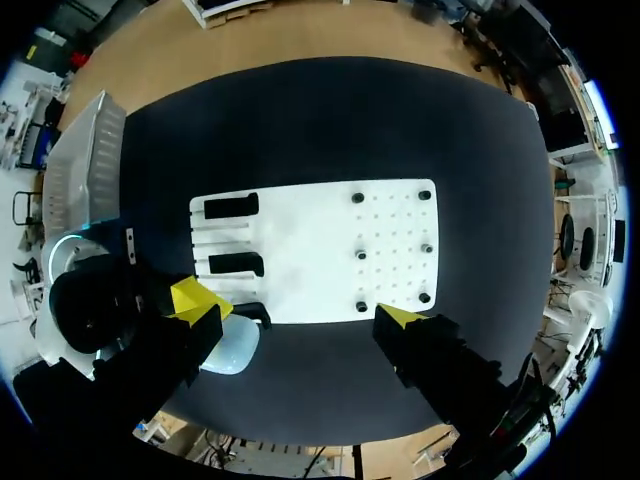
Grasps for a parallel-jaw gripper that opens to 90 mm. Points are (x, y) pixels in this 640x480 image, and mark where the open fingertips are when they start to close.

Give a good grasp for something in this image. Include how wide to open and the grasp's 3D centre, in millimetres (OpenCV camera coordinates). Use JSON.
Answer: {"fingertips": [[236, 188], [238, 226]], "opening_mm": 42, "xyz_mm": [-76, -29, 222]}

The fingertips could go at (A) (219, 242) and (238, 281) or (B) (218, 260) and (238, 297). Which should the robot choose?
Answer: A

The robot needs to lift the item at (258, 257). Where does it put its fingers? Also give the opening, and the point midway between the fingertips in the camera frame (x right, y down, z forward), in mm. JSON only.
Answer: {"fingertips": [[239, 242], [243, 279]], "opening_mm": 42, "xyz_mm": [-72, 30, 226]}

